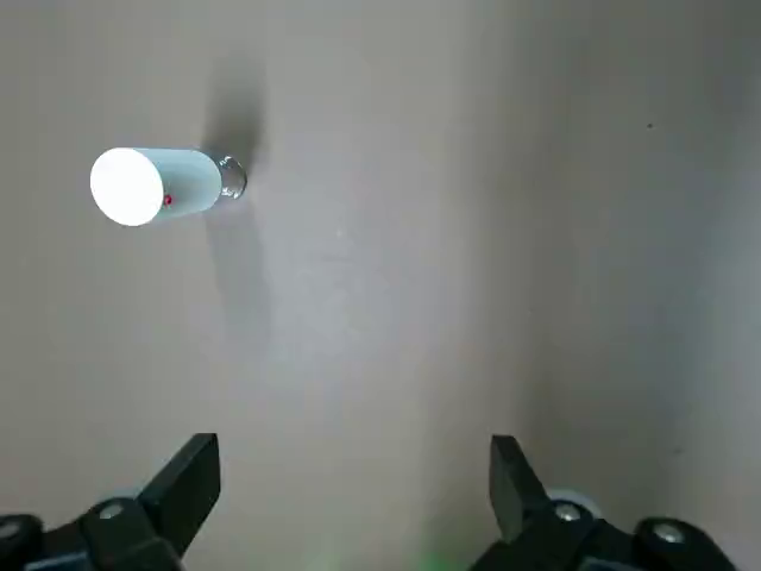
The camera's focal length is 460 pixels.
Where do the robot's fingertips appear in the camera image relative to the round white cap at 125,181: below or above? Below.
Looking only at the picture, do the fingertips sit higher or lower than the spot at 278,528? Higher.
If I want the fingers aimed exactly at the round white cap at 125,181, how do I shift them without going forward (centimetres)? Left 19.1 centimetres and up 11.0 centimetres.
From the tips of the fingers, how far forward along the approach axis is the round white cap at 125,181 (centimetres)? 20.5 centimetres.
